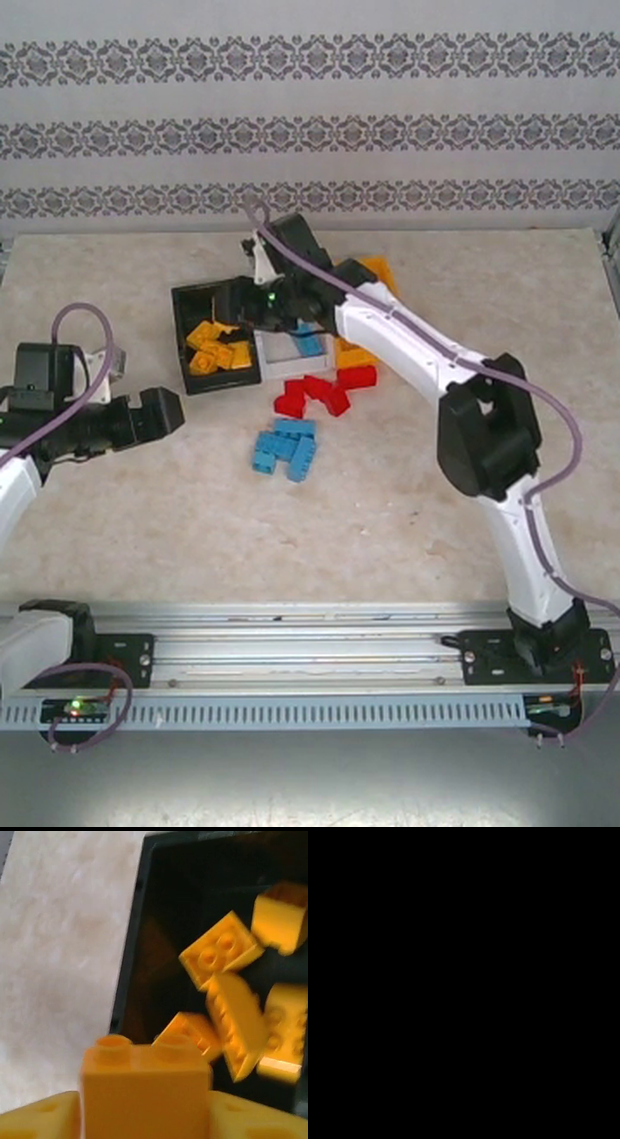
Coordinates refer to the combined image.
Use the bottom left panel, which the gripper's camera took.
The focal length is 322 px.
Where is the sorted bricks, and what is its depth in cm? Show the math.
Position in the image: (220, 954)
Opposite edges: (191, 978), (249, 930)
Apparent size = sqrt((249 - 191)^2 + (978 - 930)^2) = 75 px
Real size ≈ 5.1 cm
Depth = focal length * real size / apparent size = 322 * 5.1 / 75 = 21.9 cm
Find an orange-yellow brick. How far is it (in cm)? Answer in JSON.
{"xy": [146, 1100], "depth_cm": 7.8}
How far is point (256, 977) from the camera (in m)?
0.228
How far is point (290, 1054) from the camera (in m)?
0.190
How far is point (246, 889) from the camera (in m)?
0.239
